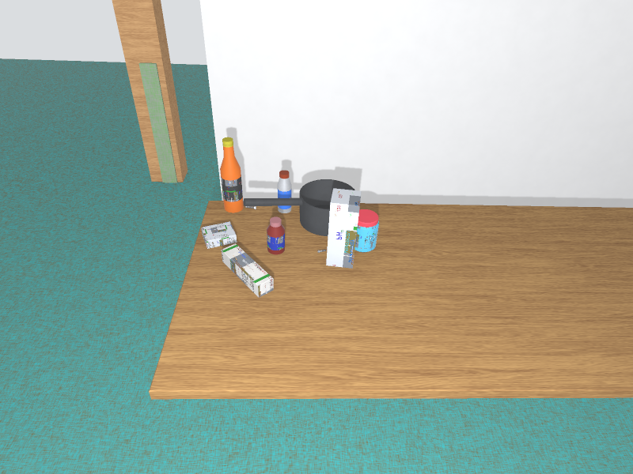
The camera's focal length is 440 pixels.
**Question:** ok so point 210,236 and point 100,272, which one is further away from the camera in this shot
**Answer:** Point 100,272 lies farther out.

**Question:** From the viewpoint of this shot, is the bottle at 231,178 under 8 feet away? Write 1 for yes and 0 for no.
**Answer:** 1

**Question:** Distance of point 321,223 from the lens (feet)?
**Answer:** The depth is 4.1 feet.

**Question:** Where along the depth axis is the jar at 366,231, counting from the camera (feet)?
**Answer:** It's roughly 3.9 feet from the lens.

